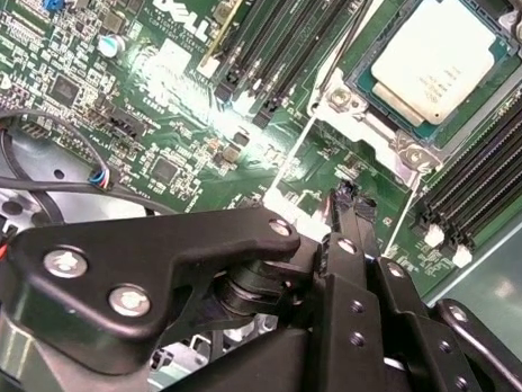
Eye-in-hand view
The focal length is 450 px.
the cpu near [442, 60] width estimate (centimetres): 4
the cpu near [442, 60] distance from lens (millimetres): 192
